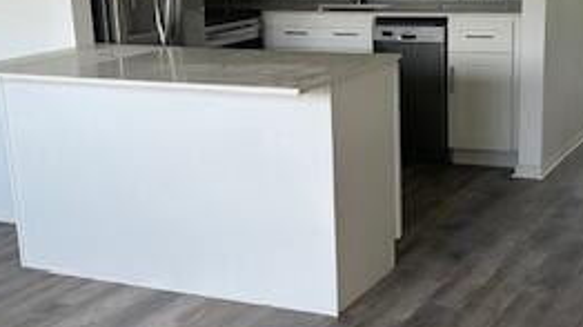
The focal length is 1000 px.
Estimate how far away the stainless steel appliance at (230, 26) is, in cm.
593.8
